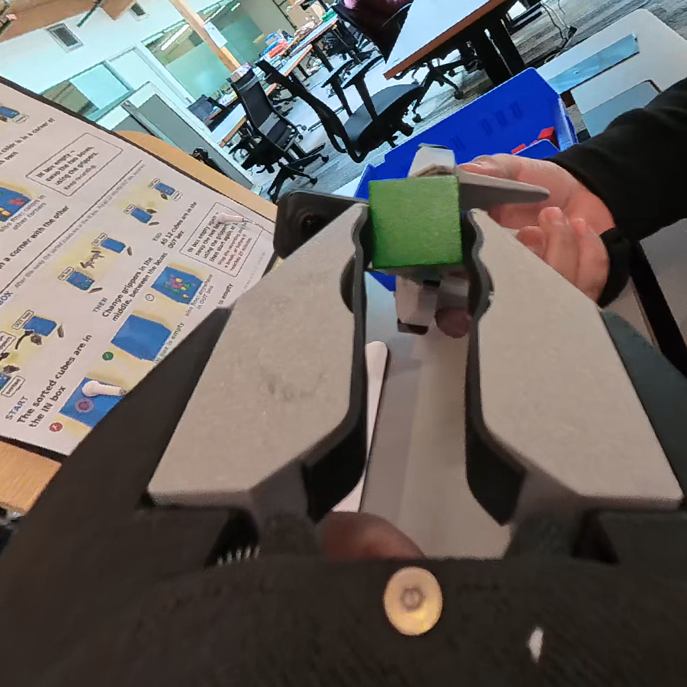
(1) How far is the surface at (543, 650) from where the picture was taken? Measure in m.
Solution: 0.050 metres
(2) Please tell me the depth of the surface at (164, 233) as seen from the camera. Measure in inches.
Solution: 18.0 inches
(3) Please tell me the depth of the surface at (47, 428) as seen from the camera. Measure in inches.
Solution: 13.7 inches
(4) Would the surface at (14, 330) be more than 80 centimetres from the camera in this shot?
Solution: no
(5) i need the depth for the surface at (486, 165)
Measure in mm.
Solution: 233 millimetres
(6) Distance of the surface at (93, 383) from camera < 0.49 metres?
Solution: yes
